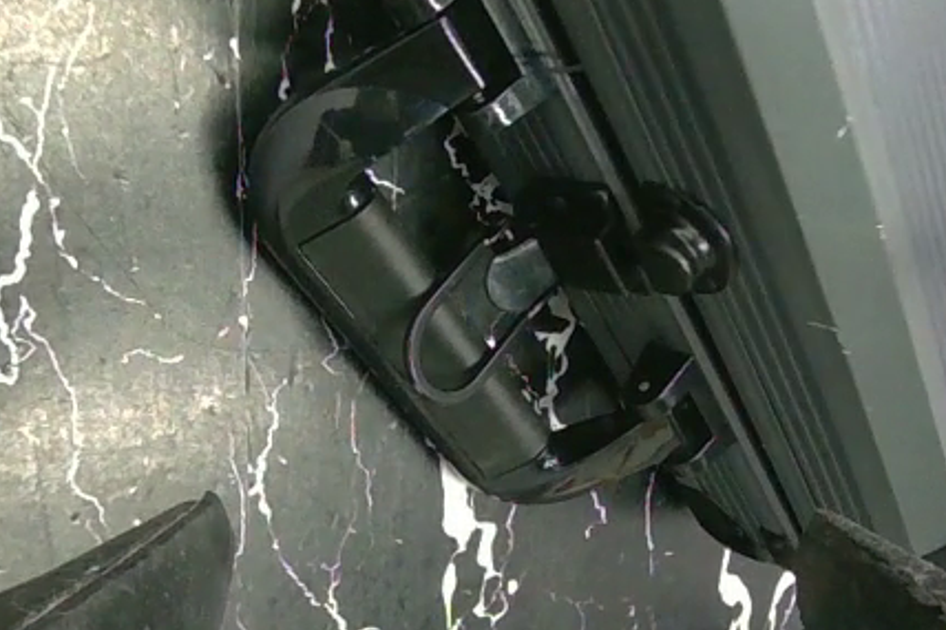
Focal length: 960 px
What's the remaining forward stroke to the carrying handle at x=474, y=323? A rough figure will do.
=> 8cm
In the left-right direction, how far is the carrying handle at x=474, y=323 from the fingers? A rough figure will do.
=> 1cm to the left
